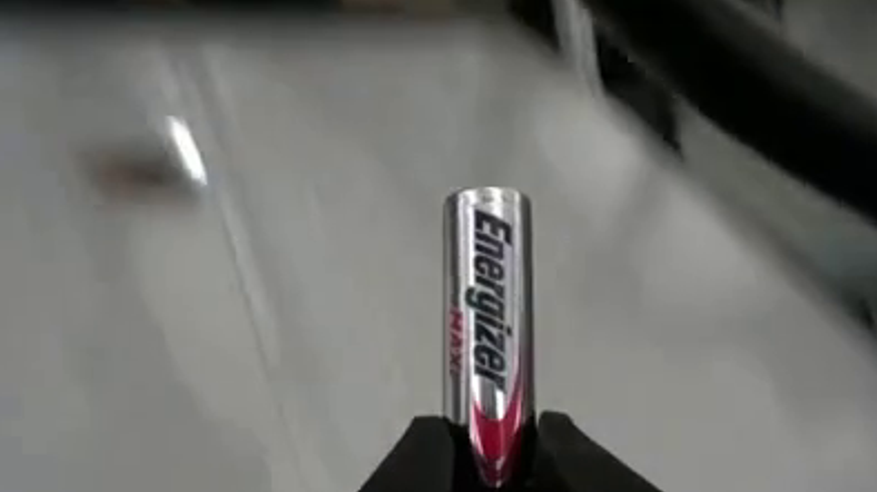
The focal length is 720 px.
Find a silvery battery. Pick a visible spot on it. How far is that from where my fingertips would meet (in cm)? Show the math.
Where the fingertips would meet: at (485, 453), depth ≈ 11.0 cm
Silvery battery: at (479, 332), depth ≈ 11.2 cm
Forward = object depth - fingertip depth = 11.2 - 11.0 = 0.2 cm
Right of the fingertips ≈ -0.1 cm
Down from the fingertips ≈ -1.8 cm
Straight-line distance = sqrt(forward^2 + right^2 + down^2) = sqrt(0.2^2 + (-0.1)^2 + (-1.8)^2) = 1.8 cm
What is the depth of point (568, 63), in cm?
59.8
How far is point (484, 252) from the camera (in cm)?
11.7
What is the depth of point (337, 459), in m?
0.262
